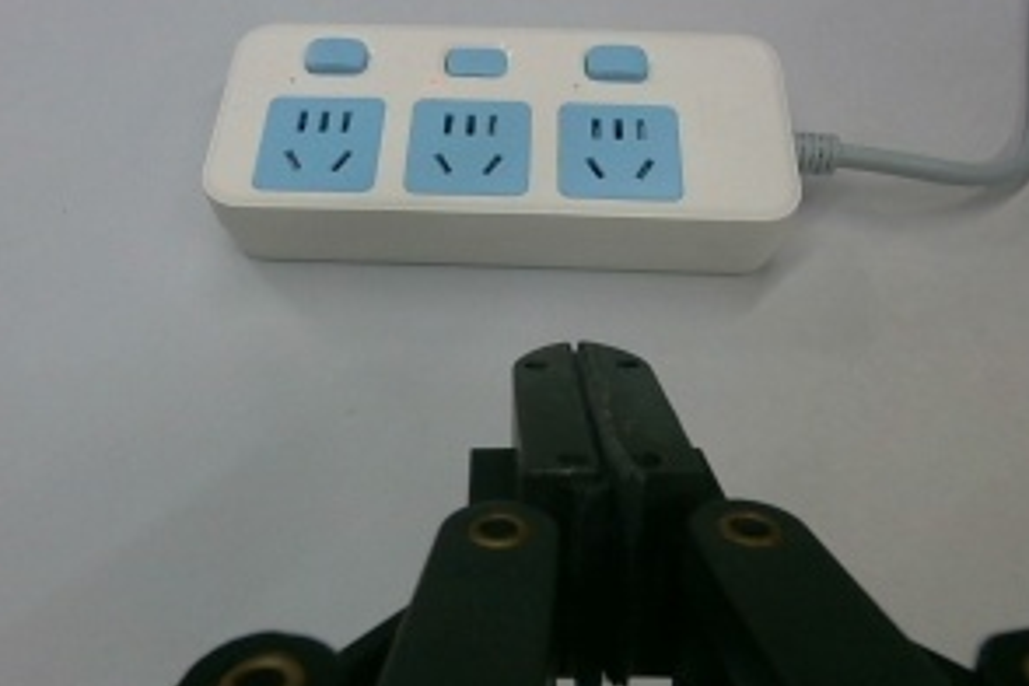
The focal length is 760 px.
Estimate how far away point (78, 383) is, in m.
0.215
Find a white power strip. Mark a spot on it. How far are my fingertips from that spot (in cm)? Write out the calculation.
Where the fingertips would meet: at (579, 404), depth ≈ 11.4 cm
White power strip: at (425, 145), depth ≈ 21.7 cm
Ahead = object depth - fingertip depth = 21.7 - 11.4 = 10.3 cm
Right of the fingertips ≈ -3.5 cm
Down from the fingertips ≈ -6.7 cm
Total distance = sqrt(ahead^2 + right^2 + down^2) = sqrt(10.3^2 + (-3.5)^2 + (-6.7)^2) = 12.8 cm
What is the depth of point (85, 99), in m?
0.262
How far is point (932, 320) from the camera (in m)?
0.228
